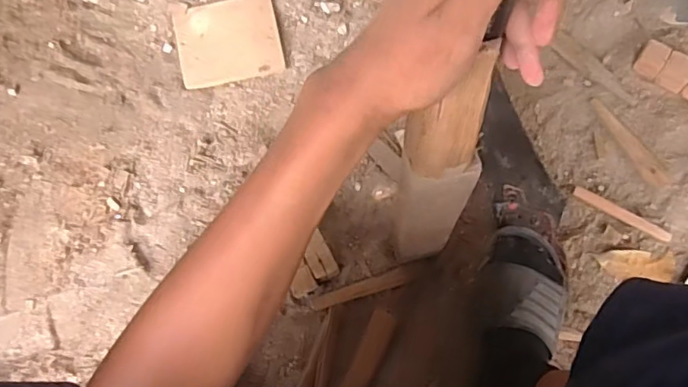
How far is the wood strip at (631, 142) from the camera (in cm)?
77.0
